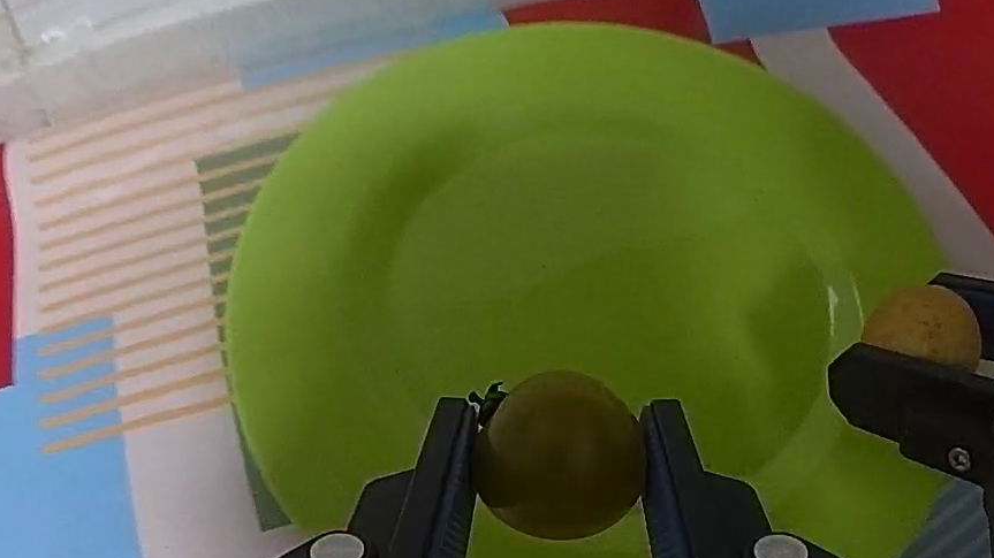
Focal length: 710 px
1. If you cut the photo vertically between the green fruit at (x=562, y=464) and the yellowish fruit at (x=926, y=323), would the yellowish fruit at (x=926, y=323) be on the right-hand piece?
yes
2. To bring the yellowish fruit at (x=926, y=323) horizontally closer to the green fruit at (x=562, y=464), is moving it rightward in the image the wrong way?
yes
